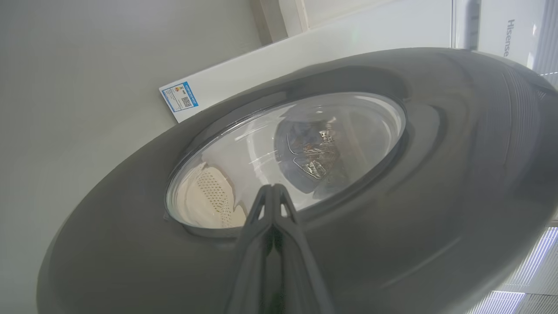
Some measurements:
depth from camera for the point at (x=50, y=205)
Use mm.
Approximately 377 mm.
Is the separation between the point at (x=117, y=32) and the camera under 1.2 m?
Yes
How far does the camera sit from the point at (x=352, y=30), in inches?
Somewhere near 14.1 in.
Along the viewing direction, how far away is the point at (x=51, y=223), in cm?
The point at (x=51, y=223) sits about 37.4 cm away.
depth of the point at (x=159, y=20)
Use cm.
Its depth is about 59.8 cm.
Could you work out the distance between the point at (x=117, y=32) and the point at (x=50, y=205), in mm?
~416 mm
